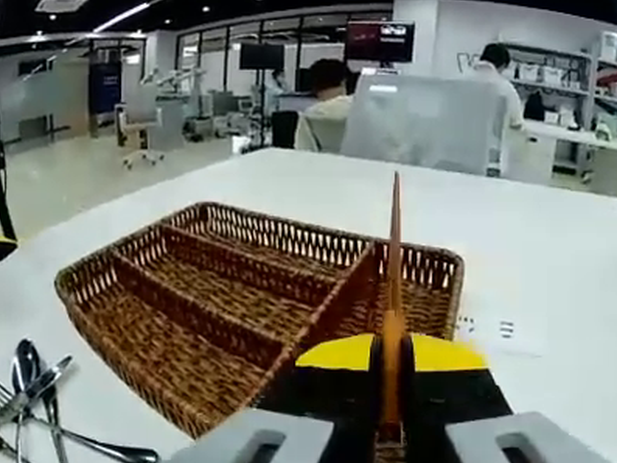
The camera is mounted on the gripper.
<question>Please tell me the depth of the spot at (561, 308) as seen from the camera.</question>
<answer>269 millimeters.</answer>
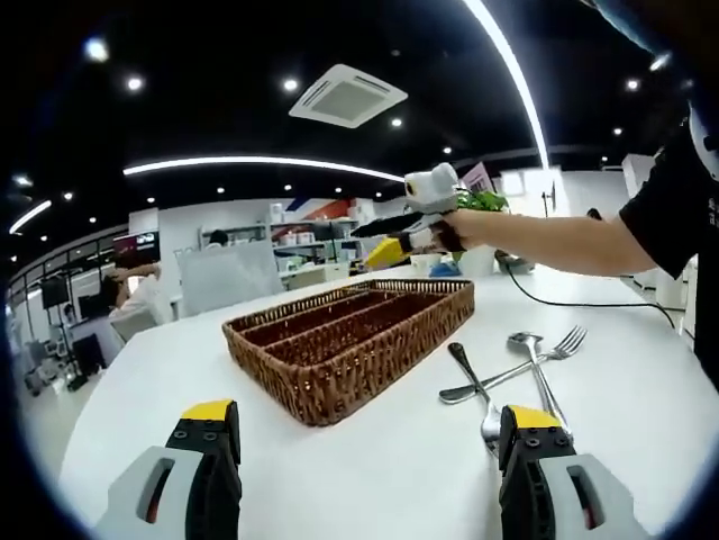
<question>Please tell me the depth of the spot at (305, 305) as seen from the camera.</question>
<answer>424 millimeters.</answer>
